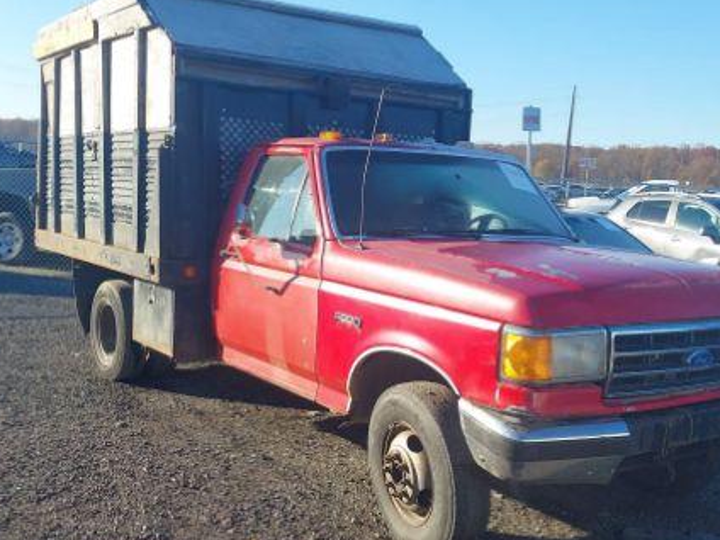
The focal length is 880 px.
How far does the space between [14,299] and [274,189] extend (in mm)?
6746

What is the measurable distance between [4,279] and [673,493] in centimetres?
1032

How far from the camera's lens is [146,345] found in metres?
6.32

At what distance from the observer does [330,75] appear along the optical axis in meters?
6.30

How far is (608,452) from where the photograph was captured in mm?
3566

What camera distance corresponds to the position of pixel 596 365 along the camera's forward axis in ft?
11.7

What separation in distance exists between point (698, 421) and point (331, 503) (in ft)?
6.44

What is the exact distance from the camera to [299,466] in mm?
5283

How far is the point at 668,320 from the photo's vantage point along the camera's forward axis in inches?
149

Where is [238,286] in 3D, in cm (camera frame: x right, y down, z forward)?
(-75, 10, 549)

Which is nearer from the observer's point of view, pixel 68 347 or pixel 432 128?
pixel 432 128

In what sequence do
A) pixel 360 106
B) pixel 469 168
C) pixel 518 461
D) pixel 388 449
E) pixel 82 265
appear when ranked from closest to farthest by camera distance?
pixel 518 461
pixel 388 449
pixel 469 168
pixel 360 106
pixel 82 265

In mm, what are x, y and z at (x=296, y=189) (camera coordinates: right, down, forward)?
(-370, -469, 5164)

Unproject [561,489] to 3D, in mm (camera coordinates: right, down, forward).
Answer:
(1175, 1283, 5051)

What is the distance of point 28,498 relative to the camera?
181 inches

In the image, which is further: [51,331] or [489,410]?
[51,331]

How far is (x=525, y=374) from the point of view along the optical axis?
3497 millimetres

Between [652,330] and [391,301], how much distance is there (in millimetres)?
1209

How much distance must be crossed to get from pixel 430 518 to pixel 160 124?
3.28 metres

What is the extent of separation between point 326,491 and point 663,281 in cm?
218

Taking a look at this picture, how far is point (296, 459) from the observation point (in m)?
5.40

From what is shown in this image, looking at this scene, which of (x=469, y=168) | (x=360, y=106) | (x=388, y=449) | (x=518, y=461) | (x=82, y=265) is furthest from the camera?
(x=82, y=265)

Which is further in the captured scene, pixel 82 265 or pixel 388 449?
pixel 82 265
